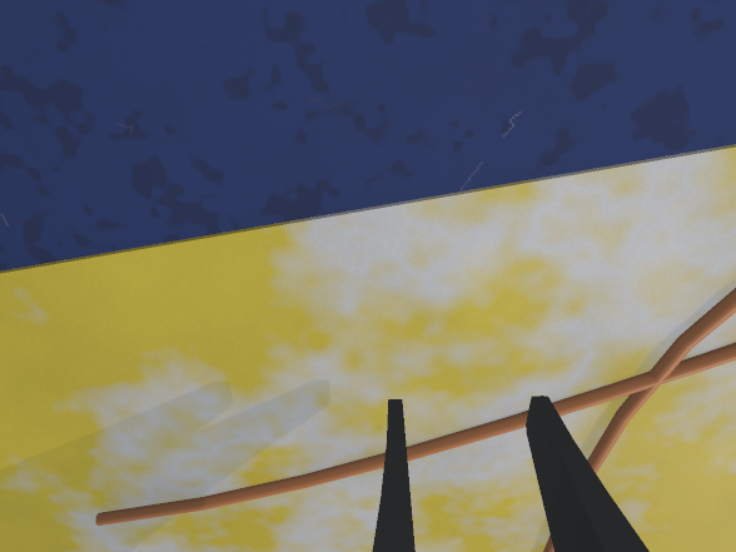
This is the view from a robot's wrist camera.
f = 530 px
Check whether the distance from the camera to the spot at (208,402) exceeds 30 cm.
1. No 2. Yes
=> 1
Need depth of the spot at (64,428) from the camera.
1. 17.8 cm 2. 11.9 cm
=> 1
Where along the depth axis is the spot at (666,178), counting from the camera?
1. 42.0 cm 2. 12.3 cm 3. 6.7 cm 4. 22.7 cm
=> 2
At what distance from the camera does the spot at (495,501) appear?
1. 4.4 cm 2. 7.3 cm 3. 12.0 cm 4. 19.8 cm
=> 4
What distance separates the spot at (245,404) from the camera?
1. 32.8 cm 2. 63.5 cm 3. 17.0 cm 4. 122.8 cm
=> 3
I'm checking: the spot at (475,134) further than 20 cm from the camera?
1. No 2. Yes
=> 1
